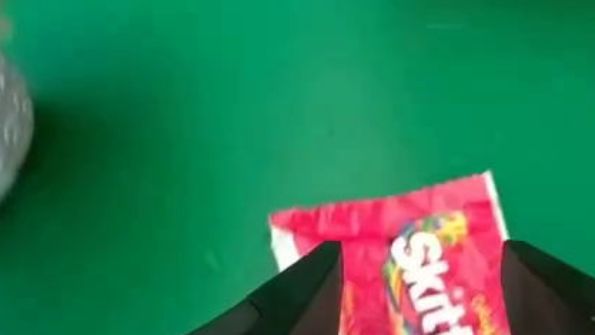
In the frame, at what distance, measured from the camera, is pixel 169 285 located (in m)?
0.156

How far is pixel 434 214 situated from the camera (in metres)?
0.145

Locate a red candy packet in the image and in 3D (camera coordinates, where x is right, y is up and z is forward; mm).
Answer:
[423,300], at (37, -40, 132)

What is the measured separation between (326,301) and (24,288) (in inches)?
5.10

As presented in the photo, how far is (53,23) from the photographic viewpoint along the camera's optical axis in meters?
0.241

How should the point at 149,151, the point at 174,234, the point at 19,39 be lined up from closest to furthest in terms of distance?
the point at 174,234 → the point at 149,151 → the point at 19,39

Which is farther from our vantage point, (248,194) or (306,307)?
(248,194)

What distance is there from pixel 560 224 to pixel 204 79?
0.146 metres

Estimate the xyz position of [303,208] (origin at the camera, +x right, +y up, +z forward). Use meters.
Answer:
(0.002, -0.014, 0.158)

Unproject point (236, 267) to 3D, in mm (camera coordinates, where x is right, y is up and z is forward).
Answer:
(-19, -33, 153)

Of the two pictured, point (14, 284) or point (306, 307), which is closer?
point (306, 307)

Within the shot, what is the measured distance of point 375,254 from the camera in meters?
0.143

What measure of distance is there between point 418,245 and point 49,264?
12.8cm

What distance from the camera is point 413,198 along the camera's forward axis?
149 millimetres

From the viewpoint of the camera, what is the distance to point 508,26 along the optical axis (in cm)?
17.5

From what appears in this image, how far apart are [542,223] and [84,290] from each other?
151 millimetres

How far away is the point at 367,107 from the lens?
0.564 ft

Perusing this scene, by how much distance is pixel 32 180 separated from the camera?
193 mm
